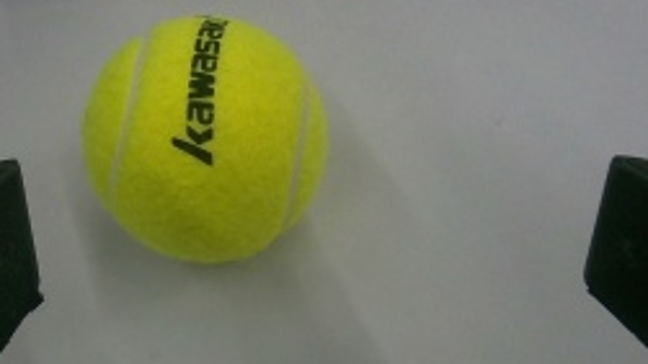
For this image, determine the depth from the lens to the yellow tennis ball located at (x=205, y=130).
The yellow tennis ball located at (x=205, y=130) sits about 12.7 cm away.
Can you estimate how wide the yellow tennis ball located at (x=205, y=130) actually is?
I'd estimate 6.3 cm.
